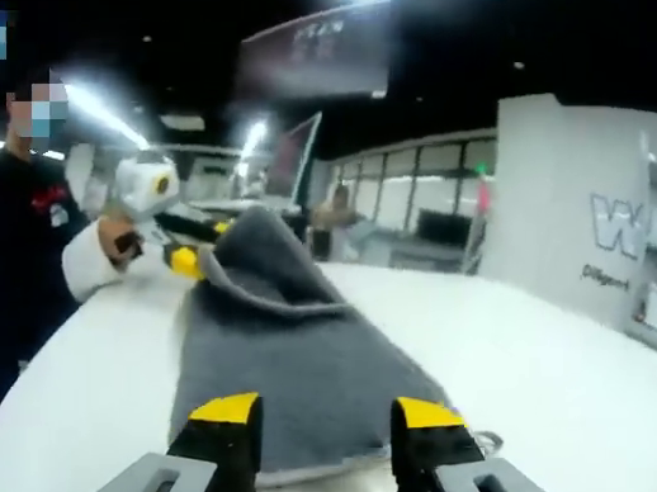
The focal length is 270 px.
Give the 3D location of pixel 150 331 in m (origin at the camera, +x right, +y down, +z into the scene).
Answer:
(-0.178, 0.081, 0.216)

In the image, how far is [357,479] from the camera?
0.106 metres

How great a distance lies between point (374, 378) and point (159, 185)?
323 mm

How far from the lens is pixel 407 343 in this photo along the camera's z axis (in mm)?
296

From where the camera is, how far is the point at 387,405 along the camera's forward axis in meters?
0.153

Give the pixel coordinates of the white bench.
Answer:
(556, 354)

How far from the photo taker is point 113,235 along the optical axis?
0.923ft

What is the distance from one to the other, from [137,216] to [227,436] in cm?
30.7

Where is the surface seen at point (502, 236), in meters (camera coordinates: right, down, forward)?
(1.732, -0.142, 2.287)

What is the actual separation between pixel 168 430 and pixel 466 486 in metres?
0.156

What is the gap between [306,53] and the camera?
0.637m

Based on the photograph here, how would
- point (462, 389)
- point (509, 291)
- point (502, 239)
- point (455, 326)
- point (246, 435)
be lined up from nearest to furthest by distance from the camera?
point (246, 435) < point (462, 389) < point (455, 326) < point (509, 291) < point (502, 239)

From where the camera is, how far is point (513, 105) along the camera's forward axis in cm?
210.2

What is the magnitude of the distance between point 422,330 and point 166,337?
0.318 metres

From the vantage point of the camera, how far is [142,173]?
0.268 meters

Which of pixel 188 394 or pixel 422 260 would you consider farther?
pixel 422 260

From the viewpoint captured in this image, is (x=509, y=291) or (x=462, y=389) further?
(x=509, y=291)

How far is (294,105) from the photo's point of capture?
2.255ft
